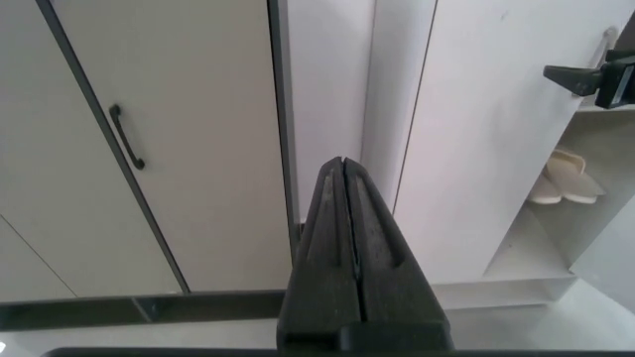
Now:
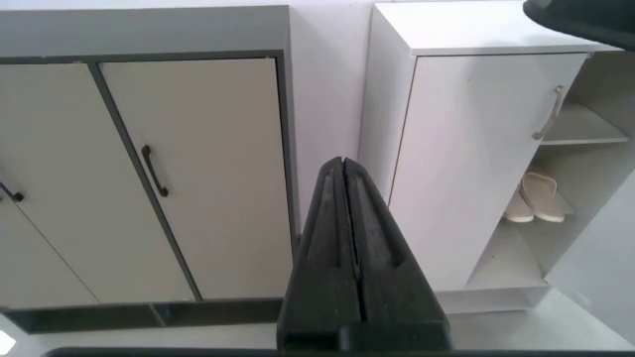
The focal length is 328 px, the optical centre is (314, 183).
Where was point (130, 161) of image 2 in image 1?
[97, 124]
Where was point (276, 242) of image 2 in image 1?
[271, 225]
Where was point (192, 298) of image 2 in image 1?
[180, 291]
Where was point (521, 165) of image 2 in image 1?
[555, 132]
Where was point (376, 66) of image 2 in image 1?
[385, 23]
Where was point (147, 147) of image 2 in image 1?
[116, 107]
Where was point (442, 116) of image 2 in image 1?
[466, 68]
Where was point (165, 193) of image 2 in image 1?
[141, 166]
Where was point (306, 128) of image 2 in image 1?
[305, 102]
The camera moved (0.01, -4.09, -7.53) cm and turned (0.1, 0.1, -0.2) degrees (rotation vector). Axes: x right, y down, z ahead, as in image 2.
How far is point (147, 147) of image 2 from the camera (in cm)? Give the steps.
Match in image 1: (116, 107)
Lens distortion: small
Without the rotation = (116, 107) rotated by (-0.1, -0.1, 0.2) degrees = (116, 107)
Parallax in y = 107 - 147 = -40 px
Pixels from centre = 107 - 183 = -76 px
Depth = (focal length * move down - pixels from centre * move ahead) / parallax = (328 * (-4.09) - (-76) * (-7.53)) / (-40) = (-1341.52 - 572.28) / (-40) = -1913.8 / (-40) = 47.8 cm
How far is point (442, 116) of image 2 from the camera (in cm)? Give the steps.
Match in image 1: (466, 68)
Lens distortion: small
Without the rotation = (466, 68) rotated by (-0.1, -0.1, 0.2) degrees = (466, 69)
Parallax in y = 69 - 116 = -47 px
Pixels from centre = 69 - 183 = -114 px
Depth = (focal length * move down - pixels from centre * move ahead) / parallax = (328 * (-4.09) - (-114) * (-7.53)) / (-47) = (-1341.52 - 858.42) / (-47) = -2199.94 / (-47) = 46.8 cm
